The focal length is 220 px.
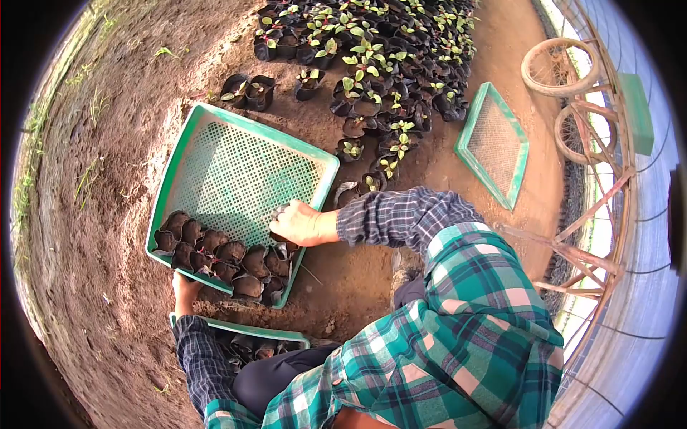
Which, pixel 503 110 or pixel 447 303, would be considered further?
pixel 503 110

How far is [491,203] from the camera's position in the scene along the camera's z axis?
880 mm

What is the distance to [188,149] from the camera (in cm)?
45.9

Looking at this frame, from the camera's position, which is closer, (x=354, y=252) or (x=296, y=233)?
(x=296, y=233)

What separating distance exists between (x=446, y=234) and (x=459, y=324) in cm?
13.6

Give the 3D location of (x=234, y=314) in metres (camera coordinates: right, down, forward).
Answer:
(-0.341, 0.282, 0.558)

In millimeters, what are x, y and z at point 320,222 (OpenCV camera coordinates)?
(-53, 3, 433)

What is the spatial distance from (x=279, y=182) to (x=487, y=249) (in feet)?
1.62

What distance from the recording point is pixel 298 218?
1.459ft

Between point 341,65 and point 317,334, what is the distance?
849 mm

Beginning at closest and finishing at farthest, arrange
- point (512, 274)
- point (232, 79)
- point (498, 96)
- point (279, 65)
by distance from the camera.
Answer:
point (512, 274), point (232, 79), point (279, 65), point (498, 96)

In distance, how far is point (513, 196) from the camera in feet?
2.75

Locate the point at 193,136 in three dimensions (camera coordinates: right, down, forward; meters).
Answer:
(-0.414, -0.226, 0.456)

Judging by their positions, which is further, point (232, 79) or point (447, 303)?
point (232, 79)

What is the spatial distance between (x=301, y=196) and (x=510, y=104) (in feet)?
4.37

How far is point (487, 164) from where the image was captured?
2.616 feet

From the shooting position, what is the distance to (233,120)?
46.6cm

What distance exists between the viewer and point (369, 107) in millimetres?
558

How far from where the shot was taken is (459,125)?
75.5 cm

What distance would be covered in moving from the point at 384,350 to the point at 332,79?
26.85 inches

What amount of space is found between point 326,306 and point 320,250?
0.603 feet

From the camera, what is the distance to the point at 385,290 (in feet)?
2.25

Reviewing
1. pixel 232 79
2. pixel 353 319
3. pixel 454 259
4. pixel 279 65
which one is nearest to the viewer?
pixel 454 259
